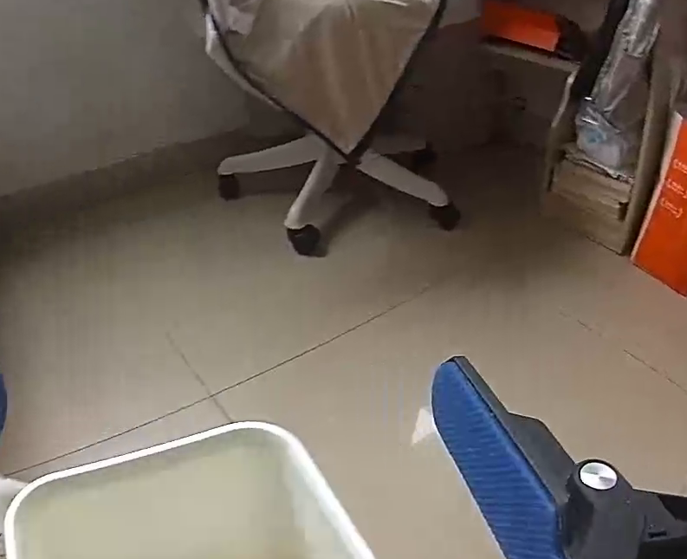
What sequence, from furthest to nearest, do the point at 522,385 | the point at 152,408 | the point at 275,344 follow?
1. the point at 275,344
2. the point at 522,385
3. the point at 152,408

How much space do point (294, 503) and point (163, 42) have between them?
117.4cm

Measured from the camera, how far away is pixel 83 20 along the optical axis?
3.385 ft

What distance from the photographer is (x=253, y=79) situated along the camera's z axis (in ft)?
2.598

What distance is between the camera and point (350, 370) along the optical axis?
32.52 inches

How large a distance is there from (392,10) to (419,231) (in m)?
0.496

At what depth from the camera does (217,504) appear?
0.411m

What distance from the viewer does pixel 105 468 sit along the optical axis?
1.138 feet

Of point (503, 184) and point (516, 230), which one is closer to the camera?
point (516, 230)

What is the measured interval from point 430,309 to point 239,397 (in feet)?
1.224

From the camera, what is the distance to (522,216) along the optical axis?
4.015ft

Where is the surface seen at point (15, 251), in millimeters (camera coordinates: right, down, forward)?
(-746, -51, 1061)

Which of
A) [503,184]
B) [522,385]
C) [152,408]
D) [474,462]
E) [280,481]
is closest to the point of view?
[474,462]

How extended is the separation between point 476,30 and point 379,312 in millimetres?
896

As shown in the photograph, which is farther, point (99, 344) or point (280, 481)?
point (99, 344)

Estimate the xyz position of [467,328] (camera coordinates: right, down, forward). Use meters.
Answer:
(0.216, 0.085, 0.908)

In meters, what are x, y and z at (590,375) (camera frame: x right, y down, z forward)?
(0.412, 0.163, 0.807)

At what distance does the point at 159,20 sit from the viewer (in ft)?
3.778

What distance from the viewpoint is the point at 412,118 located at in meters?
1.454

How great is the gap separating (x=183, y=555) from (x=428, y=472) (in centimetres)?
35.1

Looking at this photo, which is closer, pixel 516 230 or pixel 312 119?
pixel 312 119

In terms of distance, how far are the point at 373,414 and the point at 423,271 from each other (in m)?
0.367

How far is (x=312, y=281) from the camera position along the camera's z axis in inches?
39.72
